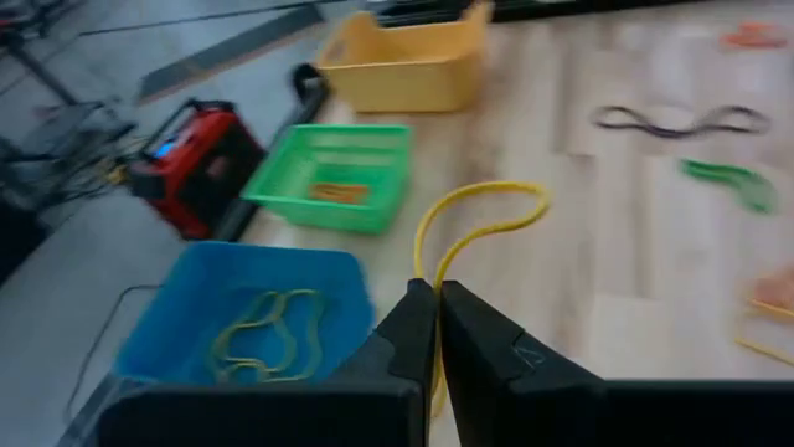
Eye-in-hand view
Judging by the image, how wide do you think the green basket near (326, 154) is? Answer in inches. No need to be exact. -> 6 inches.
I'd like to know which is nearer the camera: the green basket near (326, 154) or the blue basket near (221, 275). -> The blue basket.
